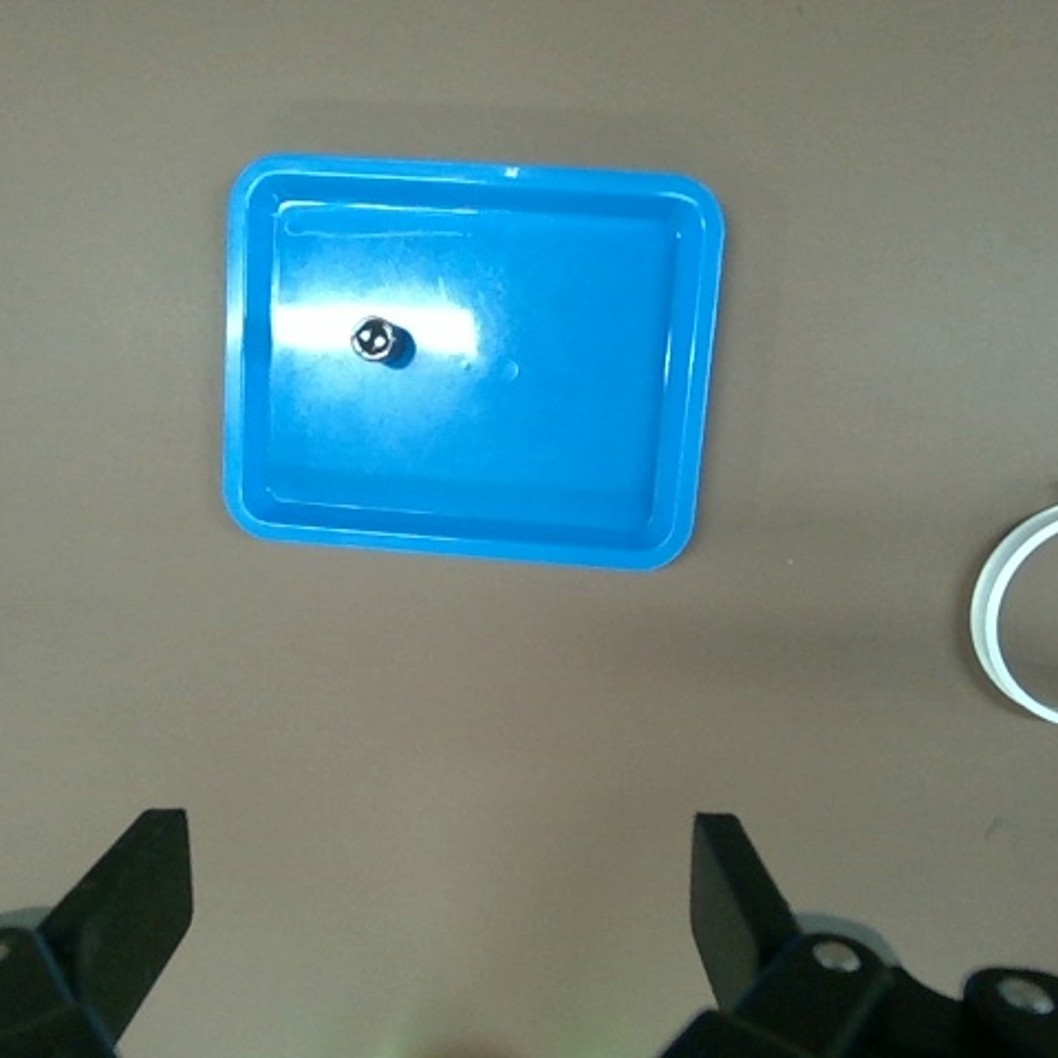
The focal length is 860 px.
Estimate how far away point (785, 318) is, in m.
0.588
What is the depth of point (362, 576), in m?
0.639
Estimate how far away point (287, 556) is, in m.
0.640
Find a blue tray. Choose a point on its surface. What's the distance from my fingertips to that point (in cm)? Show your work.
Where the fingertips would meet: at (440, 861), depth ≈ 16.4 cm
Blue tray: at (519, 419), depth ≈ 61.2 cm
Ahead = object depth − fingertip depth = 61.2 − 16.4 = 44.8 cm
Right of the fingertips ≈ 2.8 cm
Down from the fingertips ≈ -14.7 cm
Total distance = √(ahead² + right² + down²) = √(44.8² + 2.8² + (-14.7)²) = 47.2 cm
